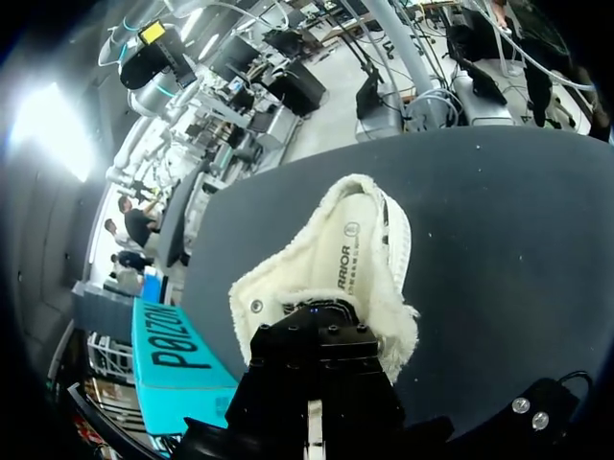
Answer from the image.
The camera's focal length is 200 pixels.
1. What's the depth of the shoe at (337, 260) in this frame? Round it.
about 6in
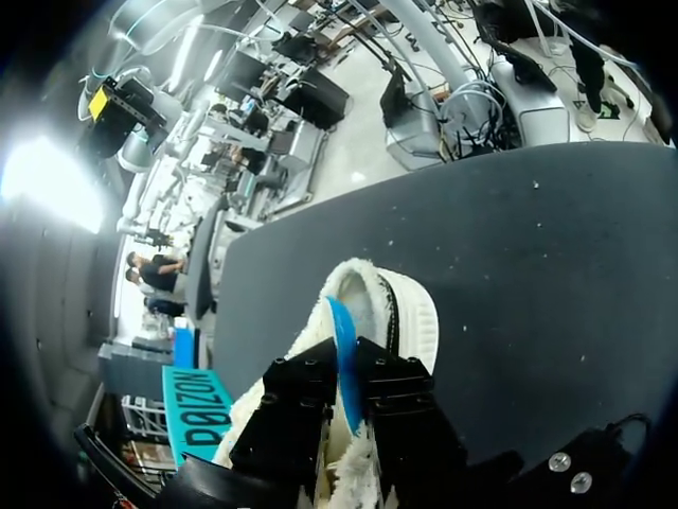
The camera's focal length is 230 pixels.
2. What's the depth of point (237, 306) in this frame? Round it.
about 16in
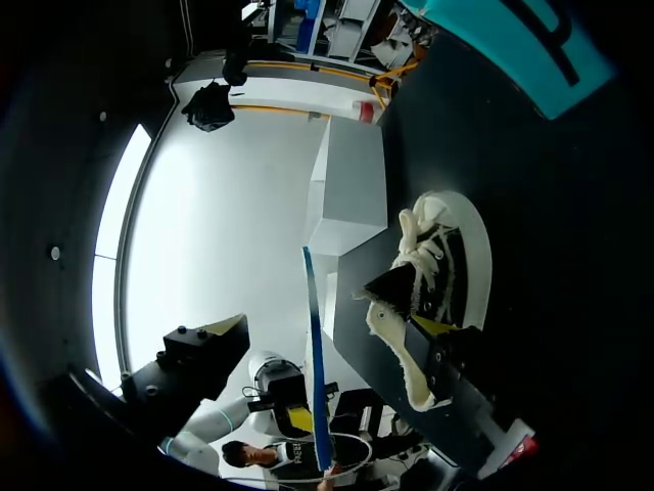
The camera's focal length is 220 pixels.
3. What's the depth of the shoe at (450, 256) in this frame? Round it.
about 7in
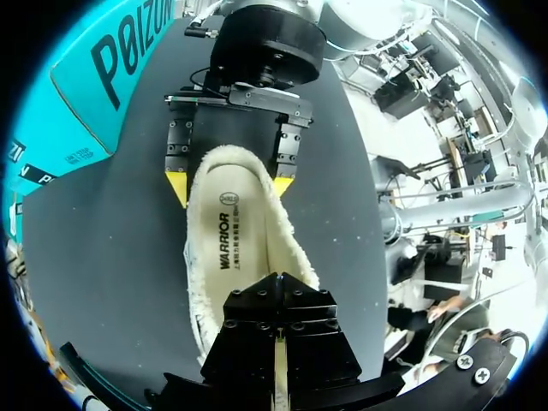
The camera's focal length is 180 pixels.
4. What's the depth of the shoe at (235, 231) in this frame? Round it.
about 6in
